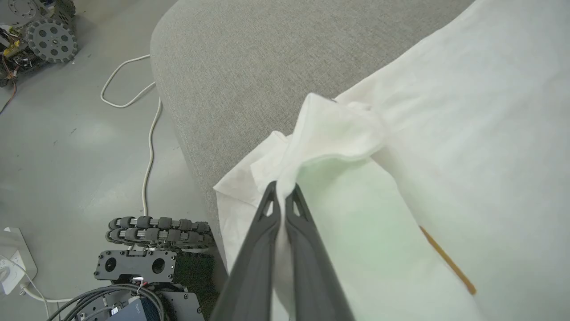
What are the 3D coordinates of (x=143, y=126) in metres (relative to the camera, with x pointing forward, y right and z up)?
(0.730, -0.466, 0.110)

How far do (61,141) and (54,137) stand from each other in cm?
5.7

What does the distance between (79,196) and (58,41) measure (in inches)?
34.37

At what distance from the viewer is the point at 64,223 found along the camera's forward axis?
2.153ft

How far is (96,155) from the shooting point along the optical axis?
731 mm

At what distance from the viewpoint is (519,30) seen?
145 mm

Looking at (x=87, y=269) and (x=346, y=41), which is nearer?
(x=346, y=41)

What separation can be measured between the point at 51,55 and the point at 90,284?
114.6 cm

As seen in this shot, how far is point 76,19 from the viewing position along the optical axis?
121.9 centimetres

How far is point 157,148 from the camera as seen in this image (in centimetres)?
67.1

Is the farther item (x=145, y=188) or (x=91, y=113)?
(x=91, y=113)

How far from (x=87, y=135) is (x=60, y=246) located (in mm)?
384

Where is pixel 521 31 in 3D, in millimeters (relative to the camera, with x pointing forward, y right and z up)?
(143, 168, 90)

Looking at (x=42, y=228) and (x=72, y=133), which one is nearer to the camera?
(x=42, y=228)

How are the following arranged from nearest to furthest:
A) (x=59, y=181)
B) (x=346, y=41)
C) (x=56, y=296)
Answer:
1. (x=346, y=41)
2. (x=56, y=296)
3. (x=59, y=181)

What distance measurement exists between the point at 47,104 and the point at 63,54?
300mm

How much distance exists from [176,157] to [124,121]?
0.969 ft

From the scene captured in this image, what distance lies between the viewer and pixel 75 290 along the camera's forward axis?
0.584 metres

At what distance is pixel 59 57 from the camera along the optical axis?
3.441 ft

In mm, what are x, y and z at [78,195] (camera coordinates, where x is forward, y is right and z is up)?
(684, -654, -117)

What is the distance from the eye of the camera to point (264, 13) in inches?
9.37

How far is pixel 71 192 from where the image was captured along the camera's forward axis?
69.6 cm

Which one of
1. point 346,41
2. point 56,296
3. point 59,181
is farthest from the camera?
point 59,181
